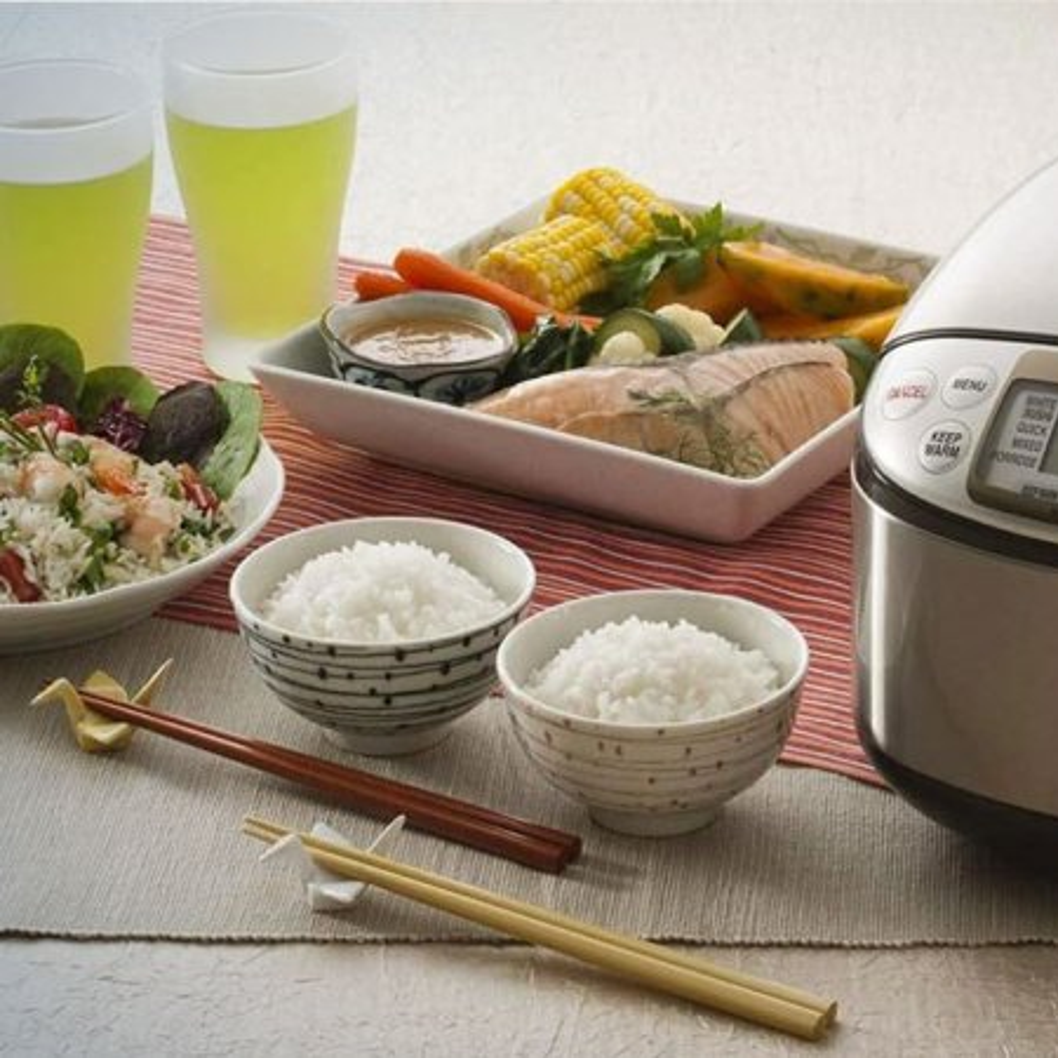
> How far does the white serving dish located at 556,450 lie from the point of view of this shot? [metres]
1.54
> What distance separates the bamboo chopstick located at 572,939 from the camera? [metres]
1.23
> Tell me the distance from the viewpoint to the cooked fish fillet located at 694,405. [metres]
1.55
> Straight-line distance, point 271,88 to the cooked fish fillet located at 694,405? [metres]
0.30
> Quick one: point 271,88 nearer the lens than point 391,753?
No
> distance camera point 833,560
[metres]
1.54
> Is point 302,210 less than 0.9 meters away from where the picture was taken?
No
